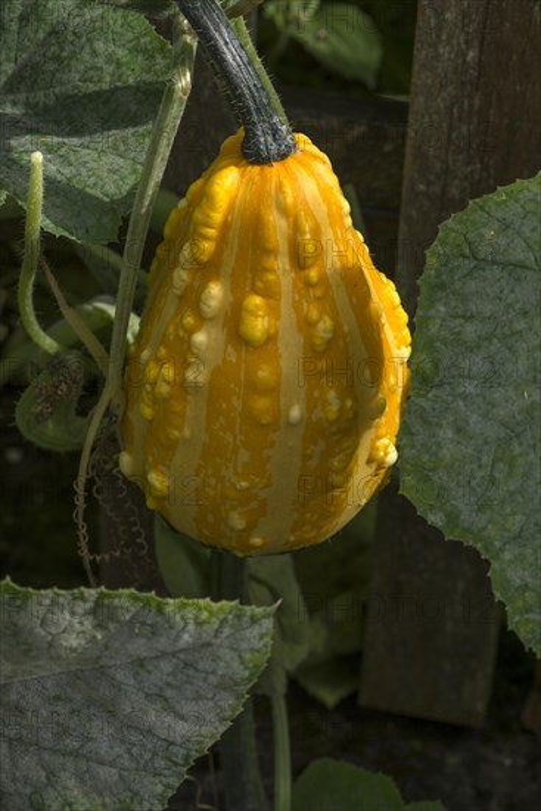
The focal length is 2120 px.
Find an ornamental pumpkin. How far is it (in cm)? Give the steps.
Position in the image: (264, 360)
Opposite edges: (252, 552), (297, 136)
Size in the image = √((297 - 252)² + (552 - 136)²) = 418 px
True size ≈ 13.5 cm
Depth = focal length × true size / size in the image = 2120 × 13.5 / 418 = 68.5 cm
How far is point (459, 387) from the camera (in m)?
0.686
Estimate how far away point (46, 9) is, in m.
0.733
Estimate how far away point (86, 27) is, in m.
0.729
